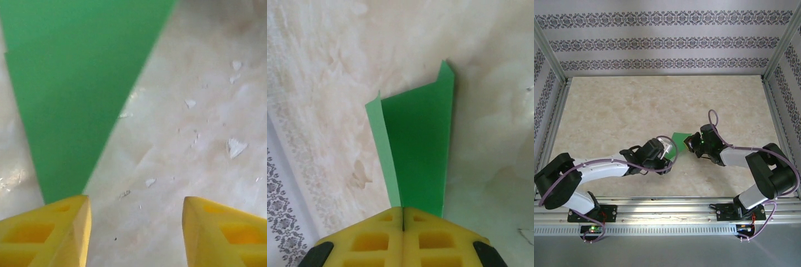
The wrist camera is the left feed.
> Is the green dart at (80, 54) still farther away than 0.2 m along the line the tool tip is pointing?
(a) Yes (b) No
(b)
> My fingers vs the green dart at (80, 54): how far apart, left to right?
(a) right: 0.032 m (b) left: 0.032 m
(b)
